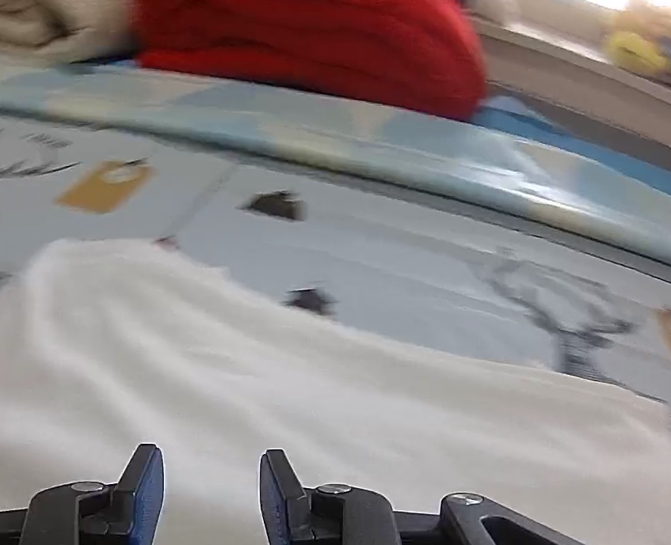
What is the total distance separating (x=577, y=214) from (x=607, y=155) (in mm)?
431

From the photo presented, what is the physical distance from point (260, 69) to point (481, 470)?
2.444 feet

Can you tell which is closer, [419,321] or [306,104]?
[419,321]

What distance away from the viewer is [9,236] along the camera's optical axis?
0.45 m

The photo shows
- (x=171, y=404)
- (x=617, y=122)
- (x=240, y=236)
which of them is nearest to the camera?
(x=171, y=404)

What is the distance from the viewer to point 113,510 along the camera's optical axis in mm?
88

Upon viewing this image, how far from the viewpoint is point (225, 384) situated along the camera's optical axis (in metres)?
0.34

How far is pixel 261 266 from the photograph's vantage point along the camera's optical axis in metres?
0.48

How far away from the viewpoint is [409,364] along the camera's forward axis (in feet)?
1.28

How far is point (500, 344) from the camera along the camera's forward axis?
17.87 inches

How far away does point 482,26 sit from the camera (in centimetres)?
126.2

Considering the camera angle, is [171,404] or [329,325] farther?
[329,325]

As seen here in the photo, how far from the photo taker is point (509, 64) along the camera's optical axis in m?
1.28

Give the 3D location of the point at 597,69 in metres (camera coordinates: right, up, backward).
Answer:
(0.632, 0.476, -1.247)

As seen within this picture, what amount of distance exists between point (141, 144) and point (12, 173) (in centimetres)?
16.0

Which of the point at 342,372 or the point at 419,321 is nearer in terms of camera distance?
the point at 342,372

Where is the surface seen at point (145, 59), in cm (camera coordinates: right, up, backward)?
(-30.1, 36.1, -91.2)

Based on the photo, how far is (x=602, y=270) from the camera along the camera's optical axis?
613mm

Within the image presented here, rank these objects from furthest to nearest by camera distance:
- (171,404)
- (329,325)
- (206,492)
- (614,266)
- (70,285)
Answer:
(614,266), (329,325), (70,285), (171,404), (206,492)

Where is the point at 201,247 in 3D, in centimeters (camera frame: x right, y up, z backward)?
(-11.0, 2.1, -48.7)

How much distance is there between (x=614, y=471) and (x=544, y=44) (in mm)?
1166

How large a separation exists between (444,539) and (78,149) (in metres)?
0.63

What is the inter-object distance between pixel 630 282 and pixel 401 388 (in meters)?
0.37
